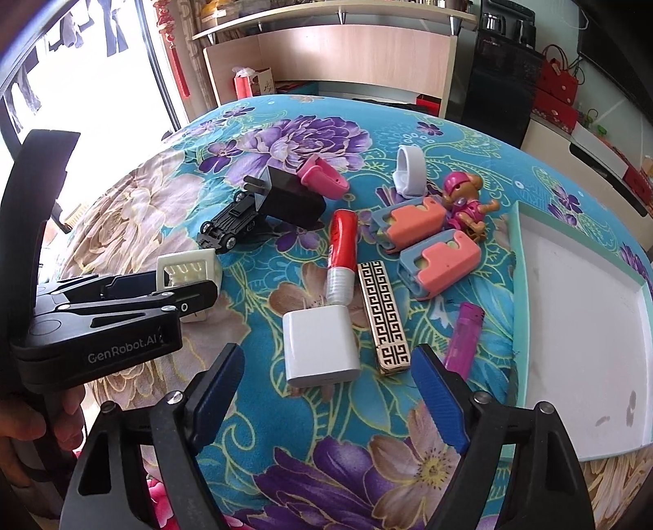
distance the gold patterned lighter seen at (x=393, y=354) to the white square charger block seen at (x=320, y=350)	4 cm
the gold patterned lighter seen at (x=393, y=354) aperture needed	2 cm
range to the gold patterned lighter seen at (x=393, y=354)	14 cm
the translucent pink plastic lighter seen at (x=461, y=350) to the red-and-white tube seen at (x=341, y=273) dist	10 cm
